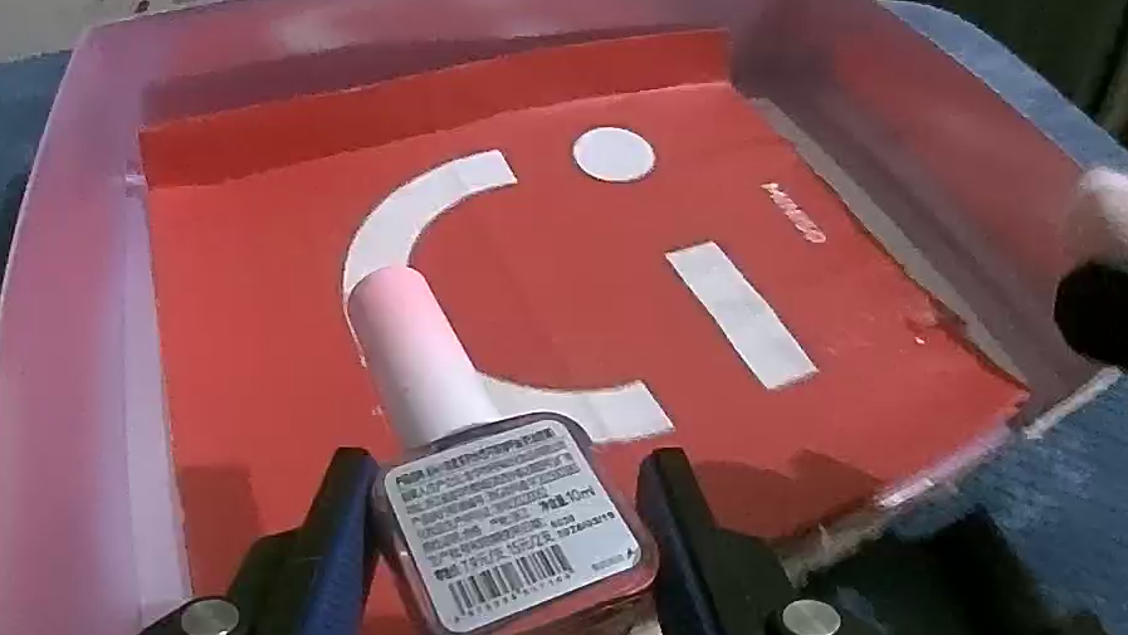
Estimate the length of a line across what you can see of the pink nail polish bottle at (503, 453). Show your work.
Real size ≈ 3.2 cm
Opposite edges: (374, 506), (577, 424)
Size in the image = √((577 - 374)² + (506 - 424)²) = 219 px
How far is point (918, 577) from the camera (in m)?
0.178
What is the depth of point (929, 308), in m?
0.250
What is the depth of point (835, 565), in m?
0.181
